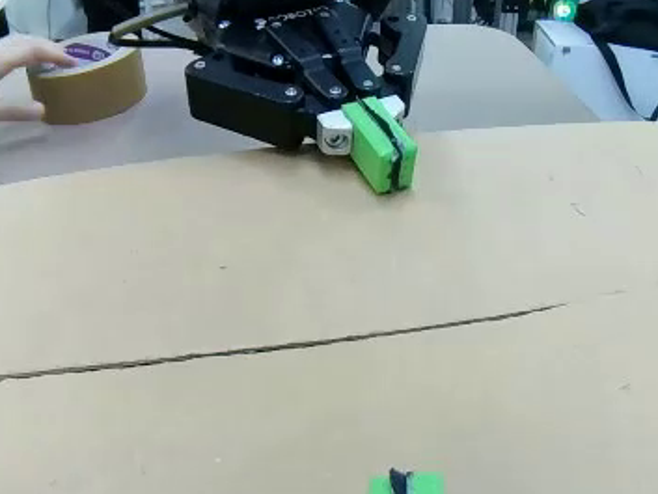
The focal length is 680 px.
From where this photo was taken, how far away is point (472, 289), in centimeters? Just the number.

22.9

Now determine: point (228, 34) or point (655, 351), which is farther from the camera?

point (228, 34)

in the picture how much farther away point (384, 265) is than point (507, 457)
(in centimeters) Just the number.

7.2

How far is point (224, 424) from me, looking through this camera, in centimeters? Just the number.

18.5

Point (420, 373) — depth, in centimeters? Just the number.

19.9

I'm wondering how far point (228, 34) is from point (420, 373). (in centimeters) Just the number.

20.0

